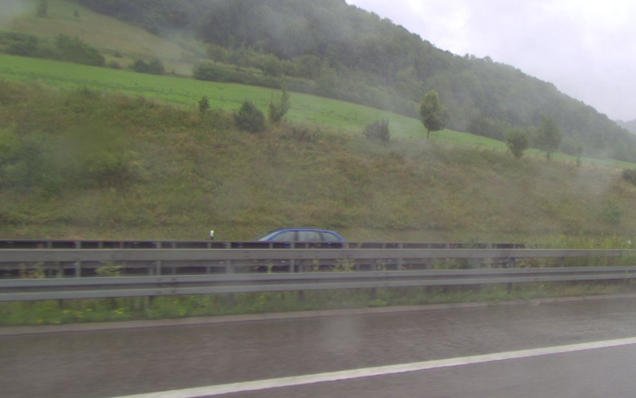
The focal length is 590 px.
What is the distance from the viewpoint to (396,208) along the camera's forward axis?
39589 millimetres

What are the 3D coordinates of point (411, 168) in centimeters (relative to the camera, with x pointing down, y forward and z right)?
(-237, 4796, 765)

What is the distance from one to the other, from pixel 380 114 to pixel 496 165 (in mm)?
11674

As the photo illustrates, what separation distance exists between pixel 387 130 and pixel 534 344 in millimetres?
46414

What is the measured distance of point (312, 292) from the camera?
1150cm

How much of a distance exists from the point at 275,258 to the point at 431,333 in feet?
12.1

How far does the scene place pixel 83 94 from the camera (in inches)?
1757

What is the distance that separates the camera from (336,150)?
47593 millimetres

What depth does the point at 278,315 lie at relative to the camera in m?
10.7

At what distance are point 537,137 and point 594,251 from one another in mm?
51262

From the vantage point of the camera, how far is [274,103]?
51096 mm

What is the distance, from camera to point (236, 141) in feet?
146

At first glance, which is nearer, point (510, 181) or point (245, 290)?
point (245, 290)

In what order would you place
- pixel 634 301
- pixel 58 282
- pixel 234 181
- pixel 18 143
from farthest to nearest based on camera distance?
pixel 234 181 > pixel 18 143 > pixel 634 301 > pixel 58 282

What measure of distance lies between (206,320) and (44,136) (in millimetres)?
26972

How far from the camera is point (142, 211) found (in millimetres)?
32485

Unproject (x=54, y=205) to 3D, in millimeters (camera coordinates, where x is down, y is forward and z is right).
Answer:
(342, 31095, -12822)

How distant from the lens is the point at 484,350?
23.2 feet

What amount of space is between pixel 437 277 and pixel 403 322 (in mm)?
1152

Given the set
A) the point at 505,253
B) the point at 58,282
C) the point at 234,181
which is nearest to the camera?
the point at 58,282

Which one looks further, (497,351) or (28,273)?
(28,273)

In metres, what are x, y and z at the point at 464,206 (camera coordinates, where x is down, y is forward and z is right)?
(0.54, 43.16, 10.97)

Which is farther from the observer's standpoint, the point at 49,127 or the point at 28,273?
the point at 49,127
